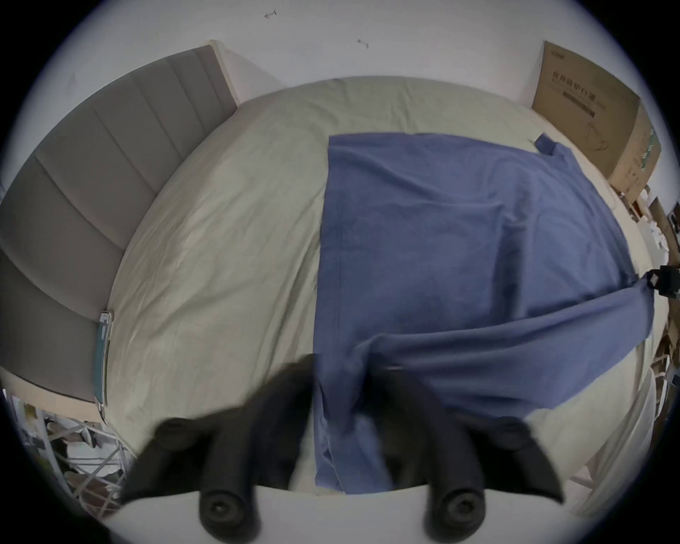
* **the spot at (444, 343) distance to camera:** 12 centimeters
* **the spot at (444, 343) to the spot at (485, 279) straight line:** 7 centimeters
* **the spot at (498, 194) camera range:** 19 centimeters
* **depth at the spot at (234, 305):** 16 centimeters
* **Distance (the spot at (414, 264), the spot at (365, 301)):** 5 centimeters
